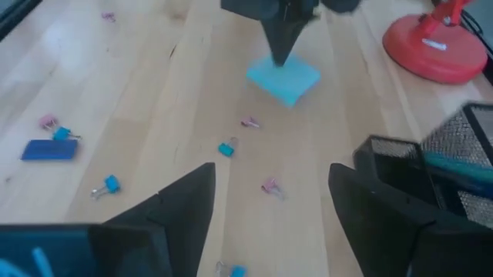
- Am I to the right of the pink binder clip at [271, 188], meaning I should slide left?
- no
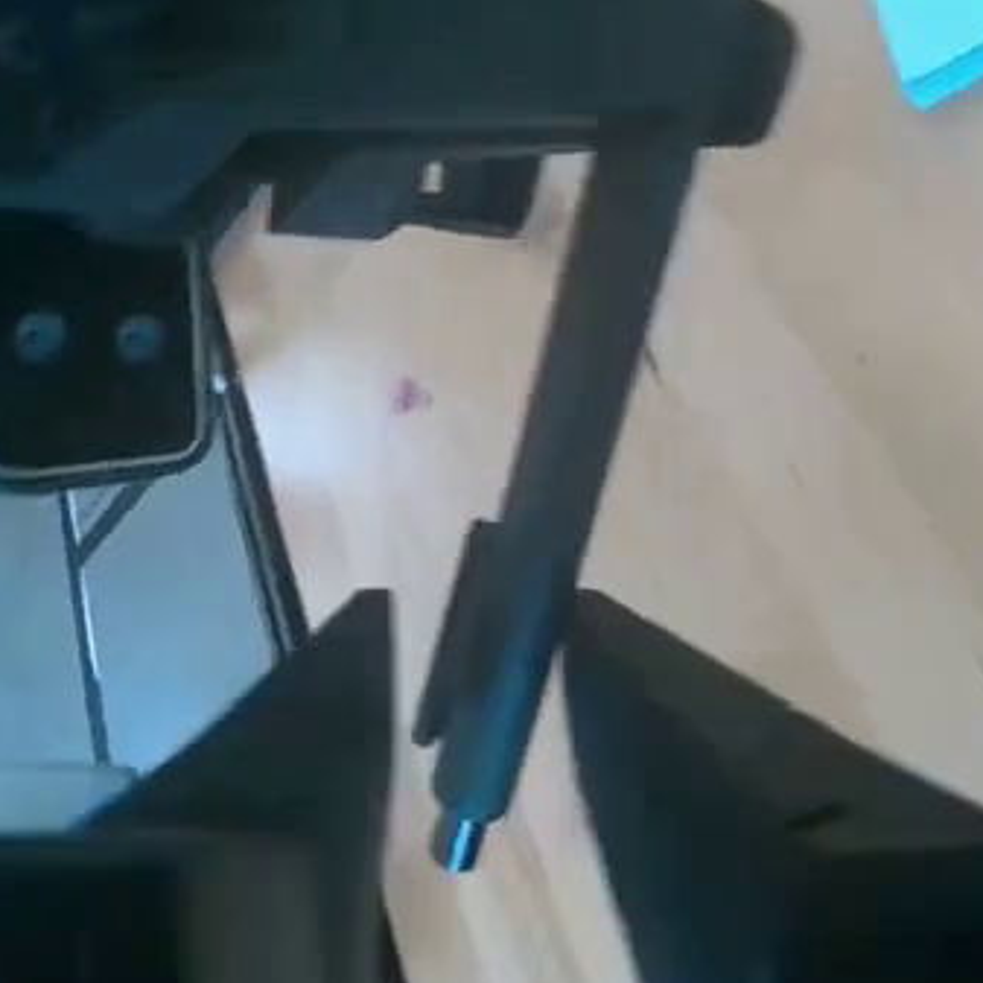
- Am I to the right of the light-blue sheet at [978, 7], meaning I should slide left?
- no
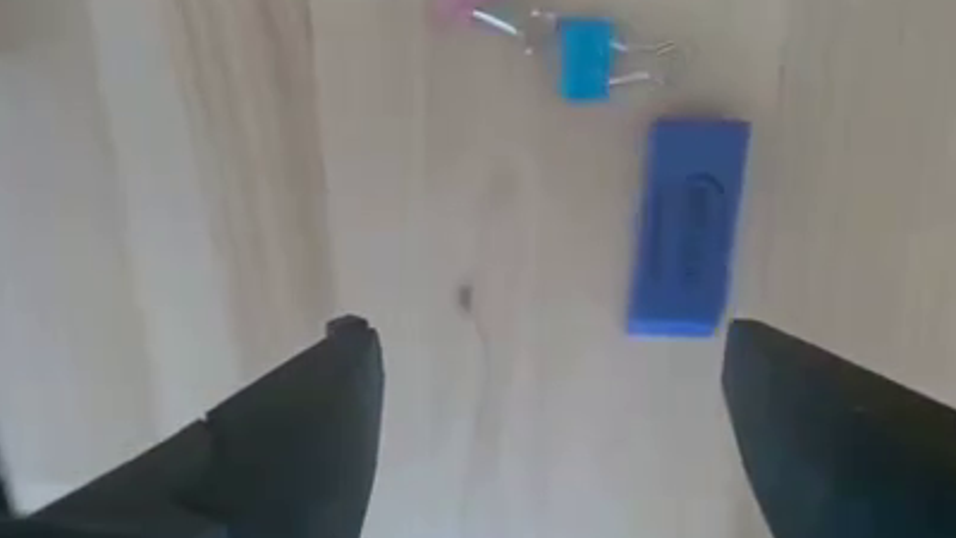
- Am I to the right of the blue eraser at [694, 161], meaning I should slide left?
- no
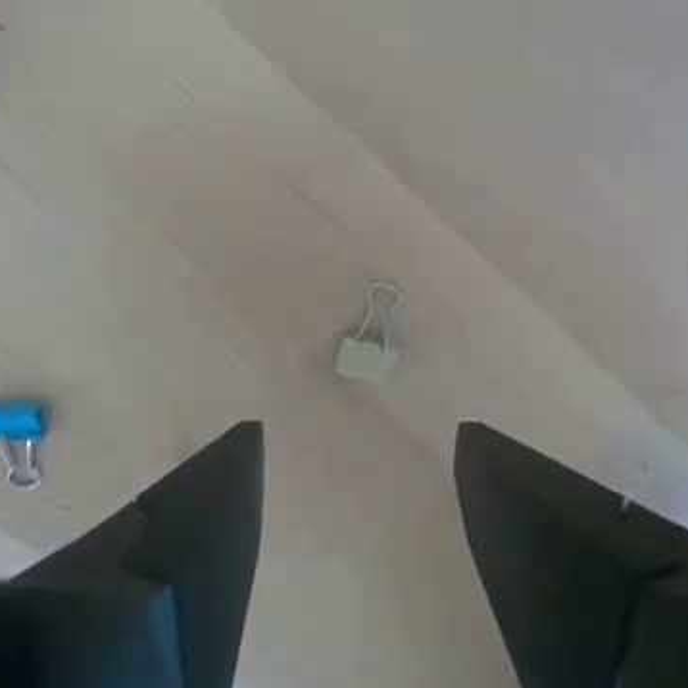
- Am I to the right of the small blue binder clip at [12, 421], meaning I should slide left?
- yes
